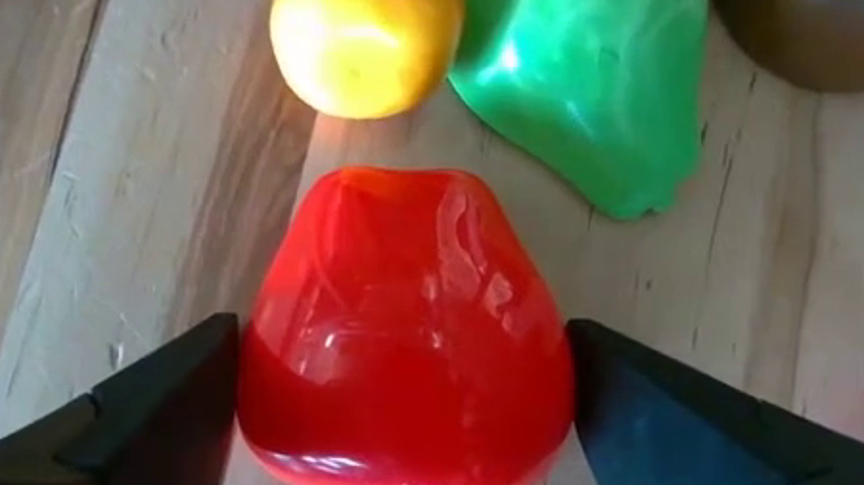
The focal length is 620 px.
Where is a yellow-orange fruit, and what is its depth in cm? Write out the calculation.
Pixel: (364, 18)
Edges: (271, 16), (462, 16)
Span in the image = 462 - 271 = 191 px
Actual span: about 3.0 cm
Distance = focal length * actual span / span in the image = 620 * 3.0 / 191 = 9.7 cm
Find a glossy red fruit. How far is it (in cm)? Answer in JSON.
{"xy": [403, 359], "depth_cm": 8.9}
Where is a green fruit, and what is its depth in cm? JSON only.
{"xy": [589, 41], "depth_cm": 9.8}
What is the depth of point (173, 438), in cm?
7.6
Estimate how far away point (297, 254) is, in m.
0.097
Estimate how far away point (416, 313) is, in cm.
9.0
